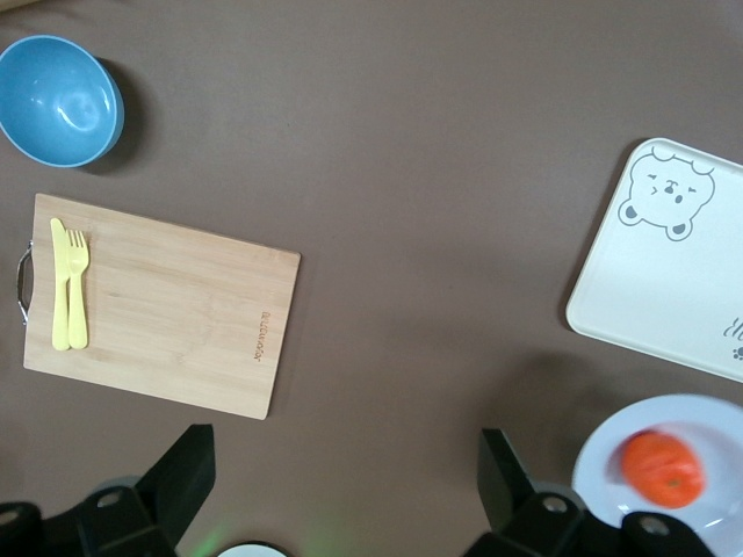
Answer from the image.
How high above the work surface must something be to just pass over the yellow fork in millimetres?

17 mm.

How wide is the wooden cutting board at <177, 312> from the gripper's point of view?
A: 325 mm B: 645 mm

A

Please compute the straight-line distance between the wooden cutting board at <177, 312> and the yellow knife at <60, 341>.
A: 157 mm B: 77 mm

A

